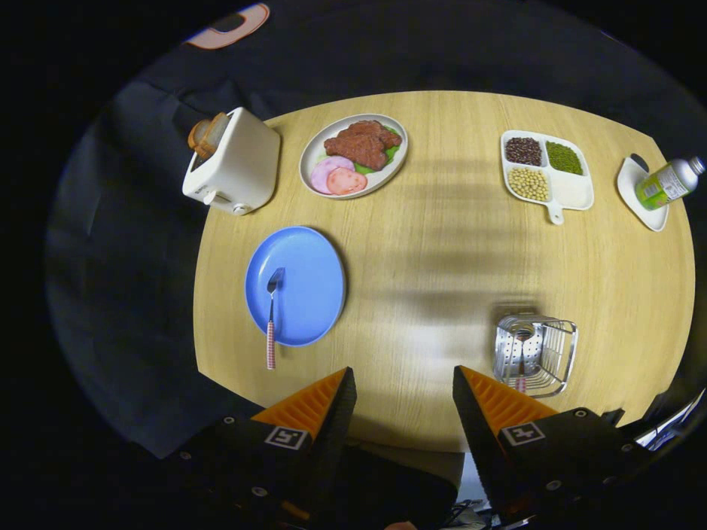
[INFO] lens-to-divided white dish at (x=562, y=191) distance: 263 millimeters.
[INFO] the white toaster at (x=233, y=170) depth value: 369 millimeters.
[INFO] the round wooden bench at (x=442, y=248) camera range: 335 millimeters.
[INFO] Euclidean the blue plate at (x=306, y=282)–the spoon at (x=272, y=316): 87 millimeters.
